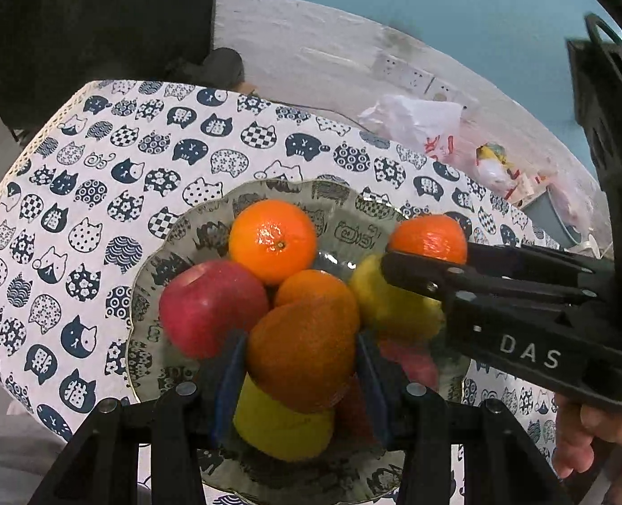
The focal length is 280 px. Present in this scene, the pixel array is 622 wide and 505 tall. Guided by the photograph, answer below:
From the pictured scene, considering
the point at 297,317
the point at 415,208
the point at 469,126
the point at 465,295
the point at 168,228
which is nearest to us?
the point at 465,295

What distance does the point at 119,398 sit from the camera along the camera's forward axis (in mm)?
147

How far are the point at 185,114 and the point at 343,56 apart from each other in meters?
0.590

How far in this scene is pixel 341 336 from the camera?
10.4cm

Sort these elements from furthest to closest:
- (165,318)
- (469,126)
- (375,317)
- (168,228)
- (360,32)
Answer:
(469,126) > (360,32) > (168,228) > (375,317) > (165,318)

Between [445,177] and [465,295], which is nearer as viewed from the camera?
[465,295]

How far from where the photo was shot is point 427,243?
5.33 inches

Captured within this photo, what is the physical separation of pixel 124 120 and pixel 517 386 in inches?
23.33

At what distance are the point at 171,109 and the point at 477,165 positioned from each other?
0.708 m

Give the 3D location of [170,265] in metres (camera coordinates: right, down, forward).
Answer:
(-0.121, 0.011, 0.215)

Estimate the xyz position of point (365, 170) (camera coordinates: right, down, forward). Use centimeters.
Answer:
(6.1, -9.2, 29.5)

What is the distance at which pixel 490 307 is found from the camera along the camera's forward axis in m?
0.067

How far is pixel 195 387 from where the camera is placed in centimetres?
7.2

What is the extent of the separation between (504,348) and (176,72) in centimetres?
82.3

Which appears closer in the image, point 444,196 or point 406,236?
point 406,236

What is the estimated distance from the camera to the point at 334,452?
0.166 m

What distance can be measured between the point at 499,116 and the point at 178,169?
0.882m

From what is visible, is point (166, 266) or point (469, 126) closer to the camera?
point (166, 266)

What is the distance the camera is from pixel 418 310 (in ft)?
0.539

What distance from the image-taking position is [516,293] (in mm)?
77

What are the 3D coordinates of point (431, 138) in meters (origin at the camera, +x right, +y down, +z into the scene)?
(0.319, -0.302, 0.635)

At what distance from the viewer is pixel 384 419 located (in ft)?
0.223

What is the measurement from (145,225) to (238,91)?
27.06 inches
